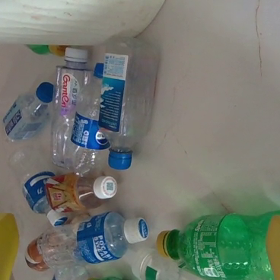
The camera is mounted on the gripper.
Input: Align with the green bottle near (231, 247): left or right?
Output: right
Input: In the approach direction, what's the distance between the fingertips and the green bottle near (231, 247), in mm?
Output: 116 millimeters
